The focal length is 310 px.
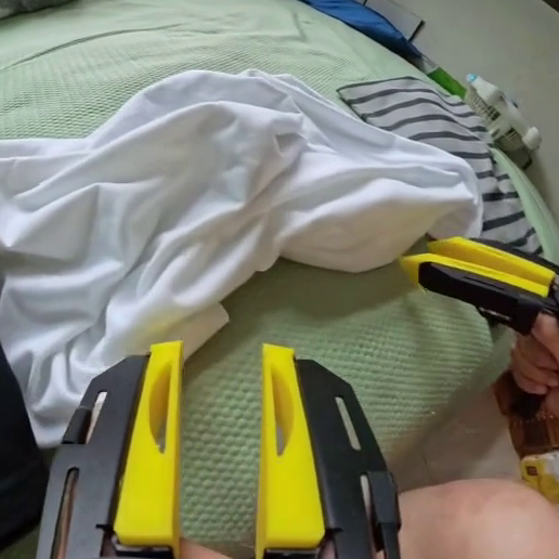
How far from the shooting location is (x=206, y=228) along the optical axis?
20.2 centimetres

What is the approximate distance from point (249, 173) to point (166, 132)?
0.066m

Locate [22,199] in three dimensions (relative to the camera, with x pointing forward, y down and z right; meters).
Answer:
(0.184, -0.077, -0.192)

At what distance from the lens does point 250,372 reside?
20.7cm

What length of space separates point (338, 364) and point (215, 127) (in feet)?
0.662

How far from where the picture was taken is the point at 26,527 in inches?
2.91

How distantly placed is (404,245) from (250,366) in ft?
0.676

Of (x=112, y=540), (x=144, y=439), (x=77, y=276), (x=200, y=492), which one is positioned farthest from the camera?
(x=77, y=276)

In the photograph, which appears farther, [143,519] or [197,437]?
[197,437]

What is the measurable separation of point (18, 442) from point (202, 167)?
0.212 metres

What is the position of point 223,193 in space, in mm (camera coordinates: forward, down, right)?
(216, -63, -38)

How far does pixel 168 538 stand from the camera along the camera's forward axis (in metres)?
0.045

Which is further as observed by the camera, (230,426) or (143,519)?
(230,426)

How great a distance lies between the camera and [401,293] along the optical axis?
1.002 ft

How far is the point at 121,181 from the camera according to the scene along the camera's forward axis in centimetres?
20.1

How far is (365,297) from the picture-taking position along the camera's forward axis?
0.285m

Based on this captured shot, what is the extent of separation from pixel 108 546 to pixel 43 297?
7.40 inches

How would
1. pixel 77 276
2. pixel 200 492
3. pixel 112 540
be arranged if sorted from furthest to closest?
pixel 77 276 → pixel 200 492 → pixel 112 540

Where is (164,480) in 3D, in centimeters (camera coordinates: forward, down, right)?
(5.8, 4.8, -2.7)

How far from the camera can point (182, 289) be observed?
0.619 ft

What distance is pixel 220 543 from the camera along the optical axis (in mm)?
146

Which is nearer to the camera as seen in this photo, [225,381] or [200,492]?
[200,492]

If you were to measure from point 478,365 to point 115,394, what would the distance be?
1.270 feet
